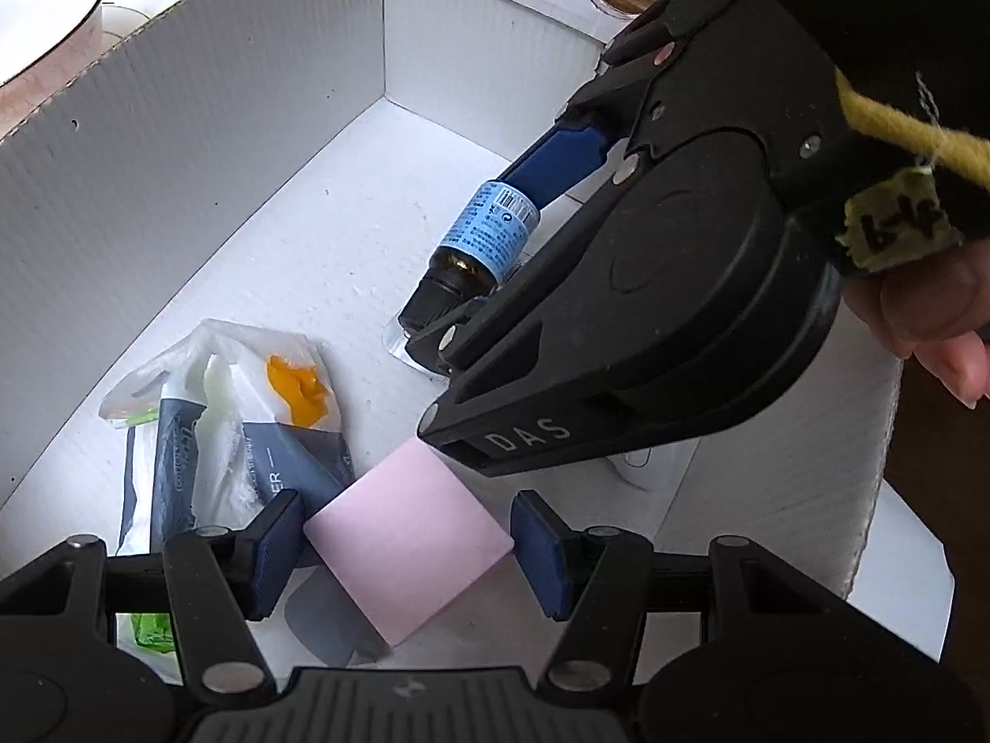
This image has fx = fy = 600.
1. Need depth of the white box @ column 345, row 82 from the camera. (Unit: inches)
Looks like 9 inches.
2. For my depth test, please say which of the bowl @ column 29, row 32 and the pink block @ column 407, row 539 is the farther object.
the bowl
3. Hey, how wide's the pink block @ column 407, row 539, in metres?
I'd estimate 0.04 metres.
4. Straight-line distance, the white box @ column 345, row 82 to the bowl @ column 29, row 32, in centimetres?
About 16 centimetres apart.
